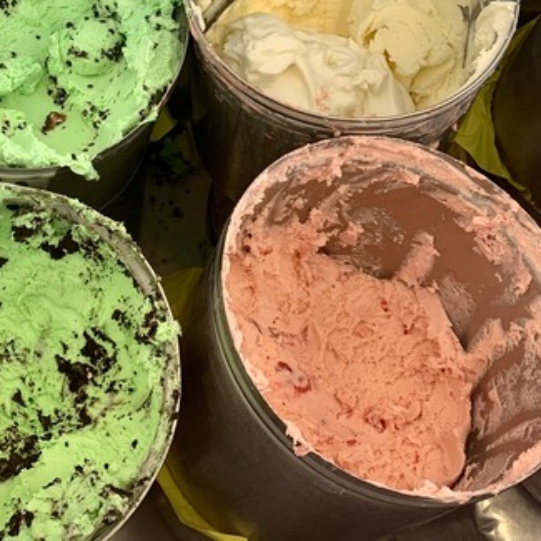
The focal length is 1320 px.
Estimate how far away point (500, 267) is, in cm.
84.5
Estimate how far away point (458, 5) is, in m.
0.968
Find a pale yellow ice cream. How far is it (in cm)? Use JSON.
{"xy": [362, 35], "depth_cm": 96.6}
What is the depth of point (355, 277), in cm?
90.5
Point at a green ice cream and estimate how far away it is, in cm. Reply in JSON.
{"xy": [27, 22], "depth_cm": 92.9}
